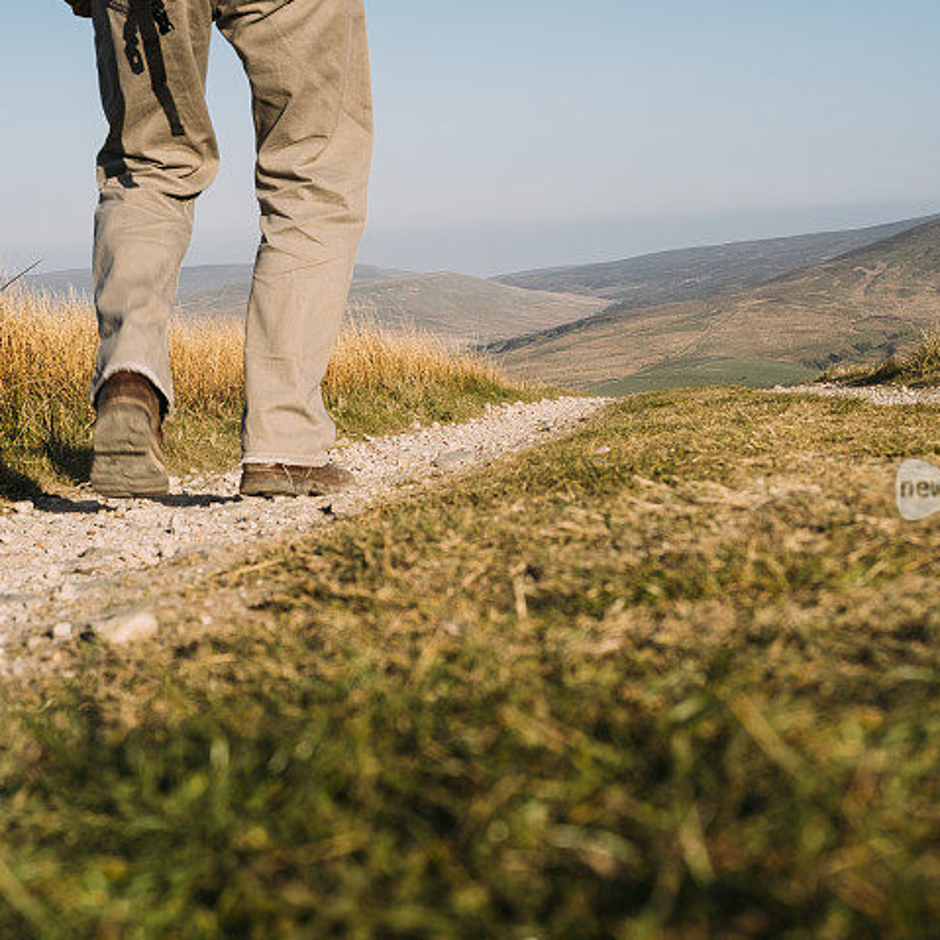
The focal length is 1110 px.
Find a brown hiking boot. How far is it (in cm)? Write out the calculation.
Position in the image: (128, 438)
Opposite edges: (126, 371), (130, 495)
Size in pixels = √((130 - 126)² + (495 - 371)²) = 124 px
Real size ≈ 19.0 cm
Depth = focal length × real size / size in pixels = 1110 × 19.0 / 124 = 170.1 cm
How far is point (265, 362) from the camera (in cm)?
175.9
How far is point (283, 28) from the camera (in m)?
1.717
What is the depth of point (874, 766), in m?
1.199
